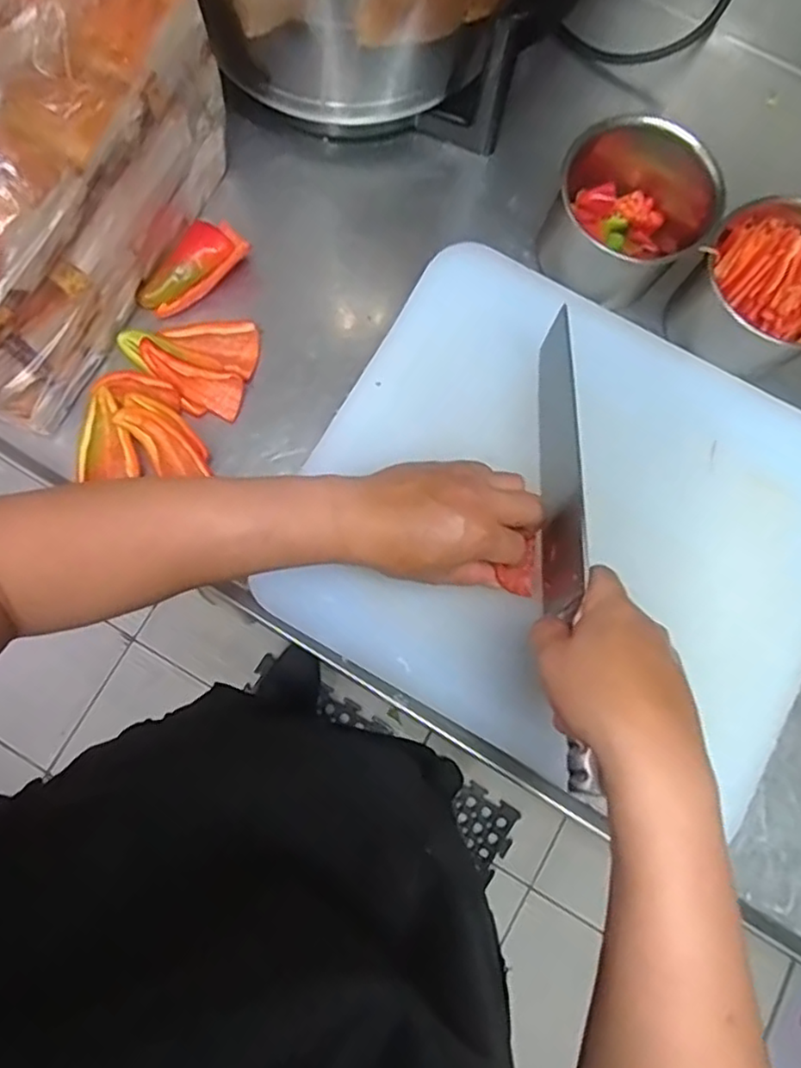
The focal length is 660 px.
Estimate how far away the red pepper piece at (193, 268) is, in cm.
56.2
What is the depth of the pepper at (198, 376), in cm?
54.0
